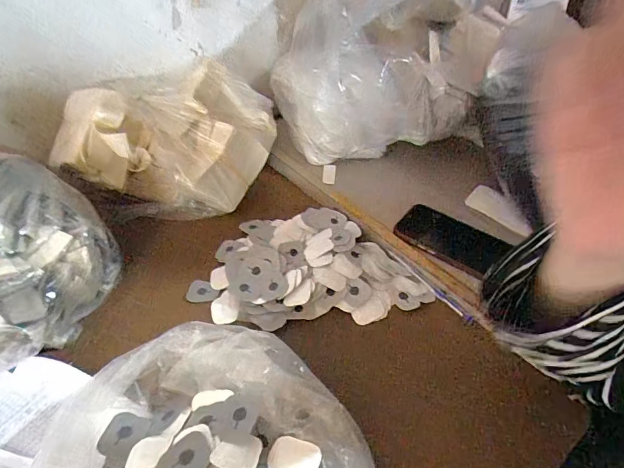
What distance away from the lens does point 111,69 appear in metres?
0.600

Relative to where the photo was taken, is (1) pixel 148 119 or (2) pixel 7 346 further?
(1) pixel 148 119

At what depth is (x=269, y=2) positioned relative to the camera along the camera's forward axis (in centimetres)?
70.3

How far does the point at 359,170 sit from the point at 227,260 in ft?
0.914

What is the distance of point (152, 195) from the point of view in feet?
1.940

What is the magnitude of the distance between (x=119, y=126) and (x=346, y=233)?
0.331 m

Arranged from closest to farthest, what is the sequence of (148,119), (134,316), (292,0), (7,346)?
(7,346)
(134,316)
(148,119)
(292,0)

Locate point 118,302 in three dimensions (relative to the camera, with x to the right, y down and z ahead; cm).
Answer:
(-22.9, 8.1, 47.1)

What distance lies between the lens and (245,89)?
24.30 inches

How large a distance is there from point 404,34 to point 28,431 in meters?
0.748

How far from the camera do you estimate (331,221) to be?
1.856ft

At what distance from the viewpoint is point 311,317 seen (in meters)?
0.461

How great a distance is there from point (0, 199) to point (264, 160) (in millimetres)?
328

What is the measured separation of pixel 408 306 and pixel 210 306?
237 mm

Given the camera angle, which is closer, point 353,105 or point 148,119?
point 148,119

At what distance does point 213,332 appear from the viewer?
36.5cm

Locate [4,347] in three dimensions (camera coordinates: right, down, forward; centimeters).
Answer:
(-26.9, 10.0, 34.8)

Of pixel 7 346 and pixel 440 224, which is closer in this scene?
pixel 7 346

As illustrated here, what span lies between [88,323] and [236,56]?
52.9cm

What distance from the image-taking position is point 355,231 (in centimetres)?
54.5

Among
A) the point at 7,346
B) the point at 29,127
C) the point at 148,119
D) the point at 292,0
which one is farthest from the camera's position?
the point at 292,0

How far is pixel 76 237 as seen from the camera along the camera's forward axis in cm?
40.2

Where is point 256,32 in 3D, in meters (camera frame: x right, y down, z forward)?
(-0.100, -0.368, 0.726)
